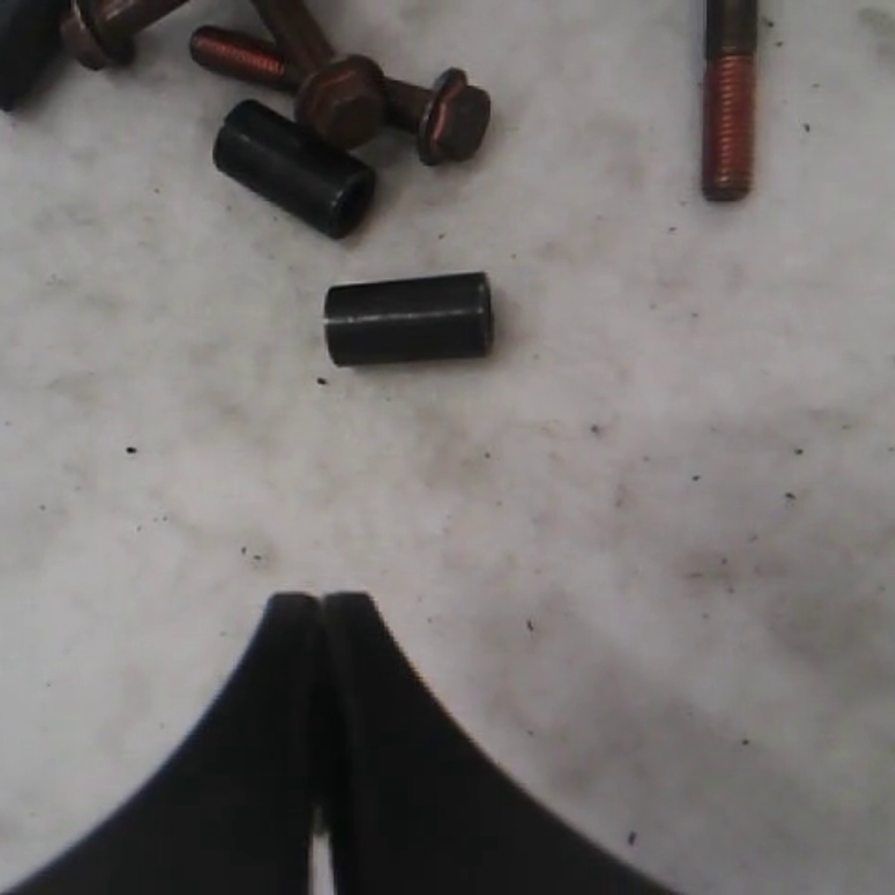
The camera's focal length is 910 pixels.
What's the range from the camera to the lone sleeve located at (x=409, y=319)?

18.8 cm.

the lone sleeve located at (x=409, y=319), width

1.7 cm.

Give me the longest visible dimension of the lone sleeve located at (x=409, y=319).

3.5 cm.

